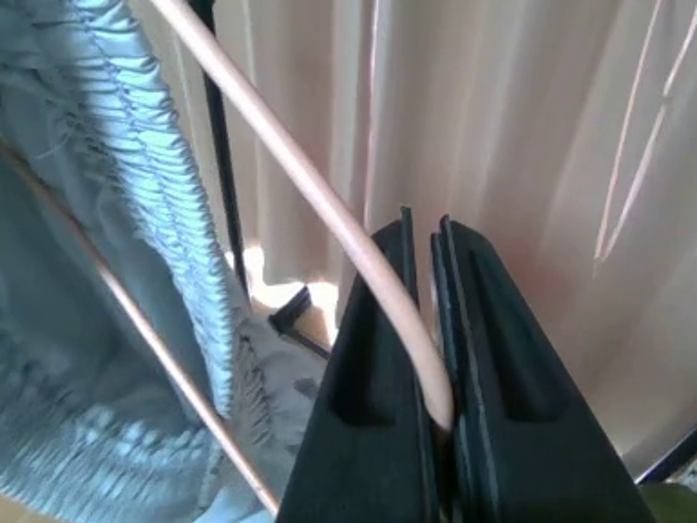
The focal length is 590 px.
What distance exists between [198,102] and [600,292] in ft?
2.424

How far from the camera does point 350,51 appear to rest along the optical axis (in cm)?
80.1

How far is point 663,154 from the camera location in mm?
677

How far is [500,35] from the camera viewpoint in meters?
0.677

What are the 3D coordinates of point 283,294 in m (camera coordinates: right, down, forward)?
(-0.143, 0.072, 1.331)

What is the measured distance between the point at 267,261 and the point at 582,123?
76.8 cm

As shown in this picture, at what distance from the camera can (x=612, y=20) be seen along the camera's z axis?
1.930 ft

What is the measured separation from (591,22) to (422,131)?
271 millimetres

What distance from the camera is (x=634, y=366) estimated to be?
958 mm

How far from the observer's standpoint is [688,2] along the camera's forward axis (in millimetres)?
551

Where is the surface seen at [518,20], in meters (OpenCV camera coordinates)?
(0.191, -0.270, 0.652)

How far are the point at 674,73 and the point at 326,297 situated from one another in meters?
0.808

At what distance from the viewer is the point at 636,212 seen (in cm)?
75.4

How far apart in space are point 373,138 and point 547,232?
0.958 ft

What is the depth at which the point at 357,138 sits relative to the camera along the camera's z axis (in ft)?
3.016

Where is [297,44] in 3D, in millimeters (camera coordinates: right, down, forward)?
(-67, -294, 805)

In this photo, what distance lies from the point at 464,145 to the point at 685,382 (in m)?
0.529

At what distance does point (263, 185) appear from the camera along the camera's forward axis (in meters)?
1.126
